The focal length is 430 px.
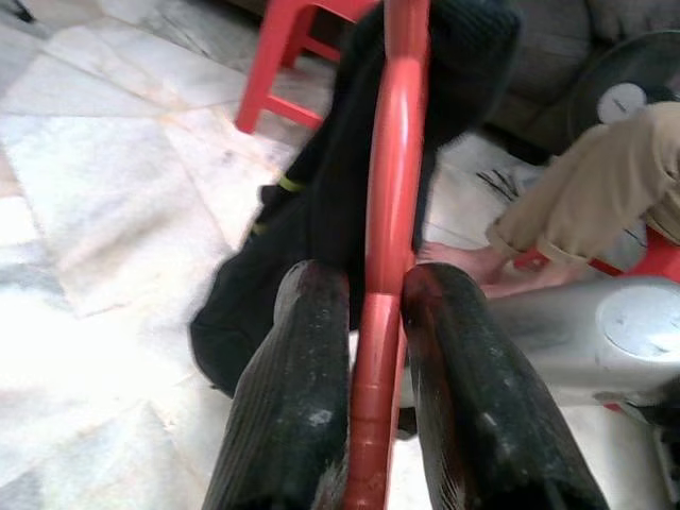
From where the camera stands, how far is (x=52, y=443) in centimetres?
63.9

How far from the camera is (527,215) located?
928mm

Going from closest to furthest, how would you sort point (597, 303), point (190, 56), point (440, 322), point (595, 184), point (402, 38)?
1. point (440, 322)
2. point (402, 38)
3. point (597, 303)
4. point (595, 184)
5. point (190, 56)

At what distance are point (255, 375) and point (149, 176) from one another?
97.9cm

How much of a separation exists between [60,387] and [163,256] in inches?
11.27

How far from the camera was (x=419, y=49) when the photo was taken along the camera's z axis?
10.3 cm

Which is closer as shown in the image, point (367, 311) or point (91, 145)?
point (367, 311)

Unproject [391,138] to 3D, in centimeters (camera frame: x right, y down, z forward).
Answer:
(1.1, -2.7, 9.5)

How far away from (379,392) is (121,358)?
0.77 m

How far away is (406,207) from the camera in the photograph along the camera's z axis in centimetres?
9.5

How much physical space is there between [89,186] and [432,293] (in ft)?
3.16

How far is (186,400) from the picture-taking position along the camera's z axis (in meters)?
0.73

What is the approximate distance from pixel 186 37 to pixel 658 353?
133.5 centimetres

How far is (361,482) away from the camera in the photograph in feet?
0.26

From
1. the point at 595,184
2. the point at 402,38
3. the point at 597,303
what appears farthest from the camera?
the point at 595,184

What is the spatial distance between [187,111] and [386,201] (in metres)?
1.11

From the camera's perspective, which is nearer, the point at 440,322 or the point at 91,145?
the point at 440,322

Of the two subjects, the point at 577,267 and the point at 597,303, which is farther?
the point at 577,267

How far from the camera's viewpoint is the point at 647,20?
39.66 inches

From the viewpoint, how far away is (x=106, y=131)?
0.95m

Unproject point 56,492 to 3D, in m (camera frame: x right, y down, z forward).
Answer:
(-0.412, 0.330, 0.613)

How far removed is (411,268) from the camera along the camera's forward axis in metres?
0.10

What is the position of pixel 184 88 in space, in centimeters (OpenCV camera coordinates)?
(-41.4, -44.9, 109.9)
